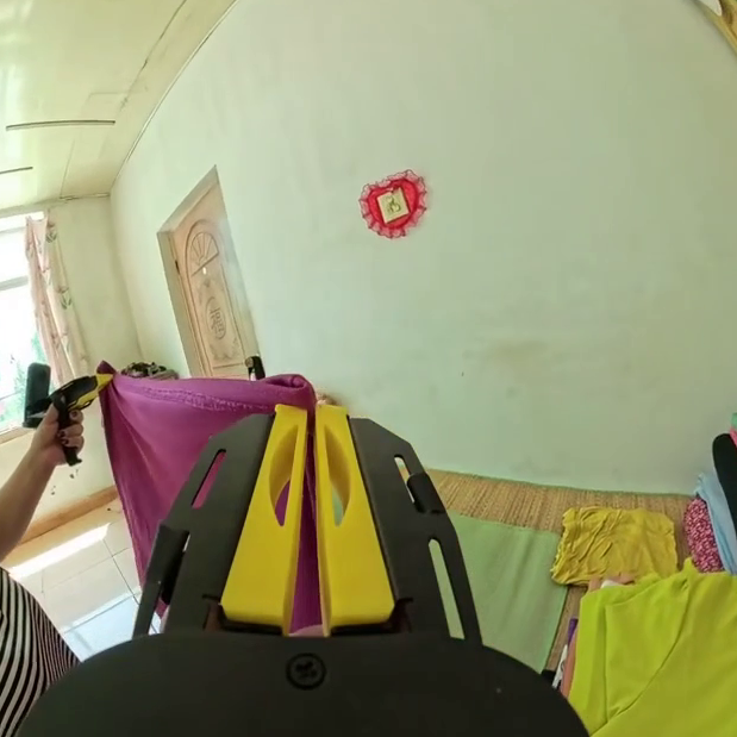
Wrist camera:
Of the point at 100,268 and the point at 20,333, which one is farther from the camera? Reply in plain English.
Looking at the point at 20,333 and the point at 100,268, the one further back is the point at 100,268.

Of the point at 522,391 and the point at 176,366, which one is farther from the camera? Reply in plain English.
Looking at the point at 176,366 and the point at 522,391, the one further back is the point at 176,366.

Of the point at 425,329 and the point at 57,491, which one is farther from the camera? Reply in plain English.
Looking at the point at 57,491 and the point at 425,329, the one further back is the point at 57,491.

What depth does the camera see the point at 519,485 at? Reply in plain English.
The point at 519,485 appears at a camera distance of 1.09 metres.

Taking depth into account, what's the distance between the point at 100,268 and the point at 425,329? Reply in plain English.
The direct distance between the point at 100,268 and the point at 425,329 works out to 3.24 metres.

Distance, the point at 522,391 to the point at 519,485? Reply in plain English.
Between the point at 522,391 and the point at 519,485, the distance is 0.33 metres.

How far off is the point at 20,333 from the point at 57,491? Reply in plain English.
The point at 57,491 and the point at 20,333 are 1.54 metres apart.

